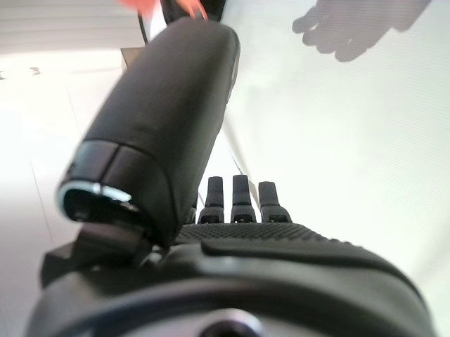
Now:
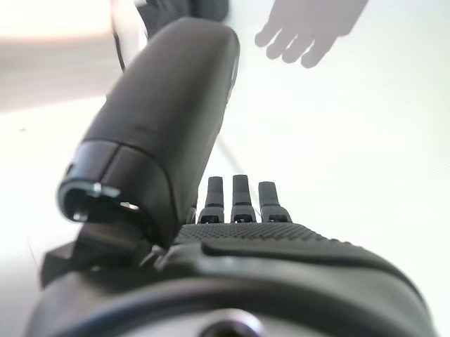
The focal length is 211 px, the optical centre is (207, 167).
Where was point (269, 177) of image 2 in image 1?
[252, 139]
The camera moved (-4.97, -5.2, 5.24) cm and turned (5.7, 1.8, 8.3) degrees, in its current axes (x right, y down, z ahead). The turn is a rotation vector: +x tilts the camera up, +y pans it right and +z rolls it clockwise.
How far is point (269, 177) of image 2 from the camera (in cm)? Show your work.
Same point in image 1: (252, 139)
Lens distortion: small
Corrected for the turn = (252, 139) rotated by (-5.7, -1.8, -8.3) degrees = (242, 155)
Disparity in x = 242 - 269 = -27 px
Pixels from centre = 242 - 207 = 35 px
Depth = (focal length * move right - pixels from centre * move ahead) / disparity = (211 * (-4.97) - 35 * 5.24) / (-27) = (-1048.67 - 183.4) / (-27) = -1232.07 / (-27) = 45.6 cm
